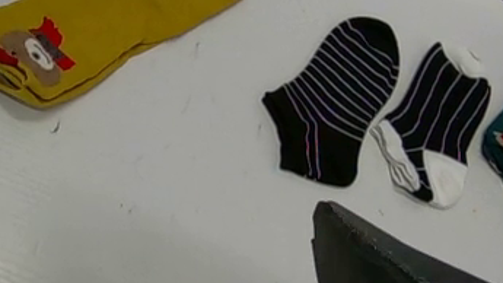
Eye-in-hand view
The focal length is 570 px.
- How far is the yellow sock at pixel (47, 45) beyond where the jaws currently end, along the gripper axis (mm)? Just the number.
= 241
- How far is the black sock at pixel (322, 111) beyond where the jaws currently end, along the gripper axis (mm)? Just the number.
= 258
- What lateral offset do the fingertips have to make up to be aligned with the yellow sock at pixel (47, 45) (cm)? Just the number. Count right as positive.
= -9.0
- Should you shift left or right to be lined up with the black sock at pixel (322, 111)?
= right
